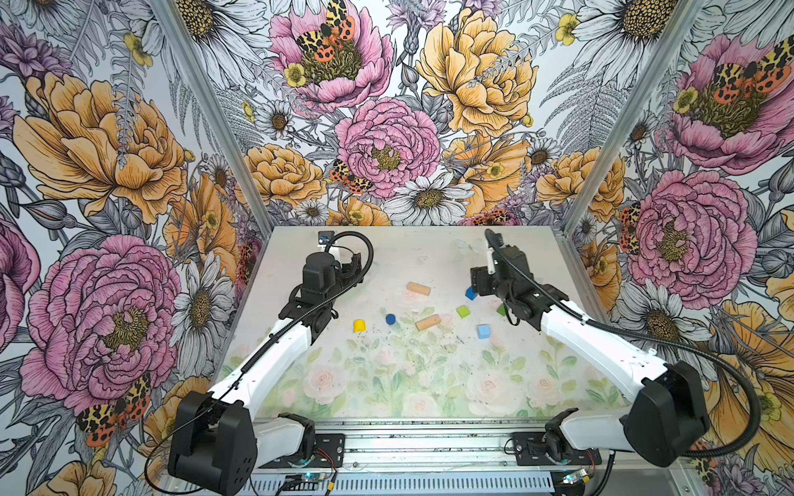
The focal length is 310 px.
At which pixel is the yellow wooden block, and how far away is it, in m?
(359, 325), 0.960 m
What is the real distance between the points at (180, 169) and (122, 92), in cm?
19.2
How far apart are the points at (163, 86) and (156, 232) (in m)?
0.349
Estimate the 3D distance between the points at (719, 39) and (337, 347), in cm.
116.7
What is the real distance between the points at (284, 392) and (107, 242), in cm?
52.1
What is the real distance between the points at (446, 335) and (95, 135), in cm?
90.2
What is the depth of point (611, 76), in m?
0.861
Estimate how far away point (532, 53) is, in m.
0.819
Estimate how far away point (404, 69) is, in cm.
84.2
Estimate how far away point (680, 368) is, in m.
0.437
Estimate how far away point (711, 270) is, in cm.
70.2
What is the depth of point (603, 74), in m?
0.856
